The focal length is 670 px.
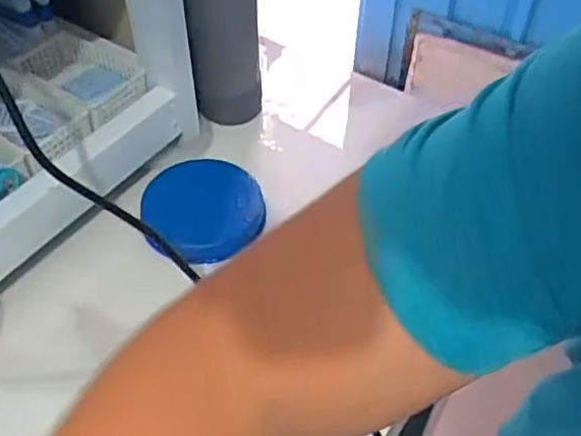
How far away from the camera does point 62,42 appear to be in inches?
27.68

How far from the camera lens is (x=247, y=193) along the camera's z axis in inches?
25.87

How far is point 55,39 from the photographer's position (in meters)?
0.701

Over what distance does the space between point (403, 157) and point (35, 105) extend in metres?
0.509

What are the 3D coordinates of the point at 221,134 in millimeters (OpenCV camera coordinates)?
(-76, -91, 742)

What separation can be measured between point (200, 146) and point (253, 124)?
0.219ft

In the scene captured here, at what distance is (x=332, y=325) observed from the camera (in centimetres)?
26.4

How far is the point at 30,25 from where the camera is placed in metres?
0.692

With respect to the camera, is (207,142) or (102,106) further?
(207,142)

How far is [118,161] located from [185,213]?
7.9 cm

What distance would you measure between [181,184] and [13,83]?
0.648ft

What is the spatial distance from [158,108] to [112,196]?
9.7cm

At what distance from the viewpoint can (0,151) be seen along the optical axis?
0.615 meters

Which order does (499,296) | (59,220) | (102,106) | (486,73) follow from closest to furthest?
(499,296), (59,220), (102,106), (486,73)

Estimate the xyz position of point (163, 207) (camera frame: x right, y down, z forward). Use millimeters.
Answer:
(-124, -10, 658)

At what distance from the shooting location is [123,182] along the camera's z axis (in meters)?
0.667

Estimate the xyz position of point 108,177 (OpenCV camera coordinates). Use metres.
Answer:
(-0.174, -0.038, 0.646)

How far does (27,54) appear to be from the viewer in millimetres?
695

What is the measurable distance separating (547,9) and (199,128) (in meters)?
1.253

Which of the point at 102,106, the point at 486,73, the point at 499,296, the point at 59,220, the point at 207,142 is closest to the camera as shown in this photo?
the point at 499,296

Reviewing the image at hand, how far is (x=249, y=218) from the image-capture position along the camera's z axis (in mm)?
644

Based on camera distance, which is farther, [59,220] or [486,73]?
[486,73]

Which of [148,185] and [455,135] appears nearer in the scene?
[455,135]
